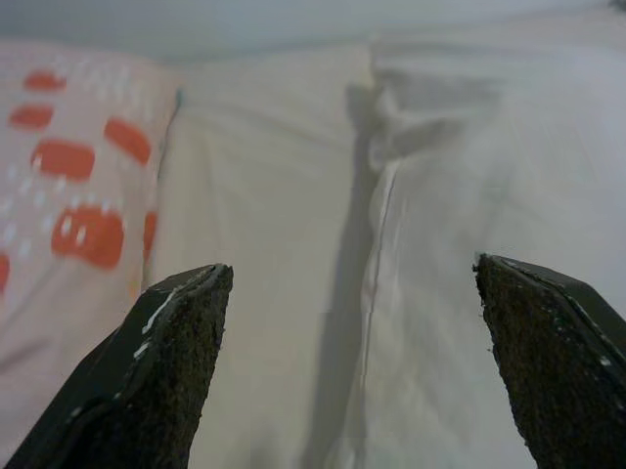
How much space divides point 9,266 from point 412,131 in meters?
0.365

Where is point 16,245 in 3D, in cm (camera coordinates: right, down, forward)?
(-24.6, 0.7, 32.3)

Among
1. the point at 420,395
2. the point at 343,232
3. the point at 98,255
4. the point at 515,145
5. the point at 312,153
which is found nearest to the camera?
the point at 420,395

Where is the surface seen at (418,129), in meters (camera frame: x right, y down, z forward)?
(0.096, -0.102, 0.378)

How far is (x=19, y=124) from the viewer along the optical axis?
40.3 cm

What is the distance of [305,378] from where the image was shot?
35.7 cm

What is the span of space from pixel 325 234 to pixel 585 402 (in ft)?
1.336

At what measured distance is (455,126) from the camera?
325 millimetres

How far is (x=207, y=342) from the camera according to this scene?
0.298ft

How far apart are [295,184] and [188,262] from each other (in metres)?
0.173

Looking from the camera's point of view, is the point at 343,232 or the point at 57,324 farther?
the point at 343,232

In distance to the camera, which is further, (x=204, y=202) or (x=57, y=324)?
(x=204, y=202)

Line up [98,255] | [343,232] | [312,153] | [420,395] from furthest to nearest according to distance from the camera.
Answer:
[312,153], [343,232], [98,255], [420,395]

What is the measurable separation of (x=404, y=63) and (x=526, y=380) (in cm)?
45.4

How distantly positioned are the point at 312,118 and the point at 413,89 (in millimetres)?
237

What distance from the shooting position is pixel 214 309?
9.6 cm

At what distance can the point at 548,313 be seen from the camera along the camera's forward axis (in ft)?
0.242

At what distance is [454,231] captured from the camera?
264 mm

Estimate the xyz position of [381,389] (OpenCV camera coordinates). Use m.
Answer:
(0.037, 0.086, 0.225)

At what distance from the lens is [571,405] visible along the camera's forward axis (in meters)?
0.067

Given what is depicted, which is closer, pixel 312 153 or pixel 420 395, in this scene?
pixel 420 395

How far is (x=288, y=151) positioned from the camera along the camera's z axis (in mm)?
579

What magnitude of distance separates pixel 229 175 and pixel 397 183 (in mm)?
287
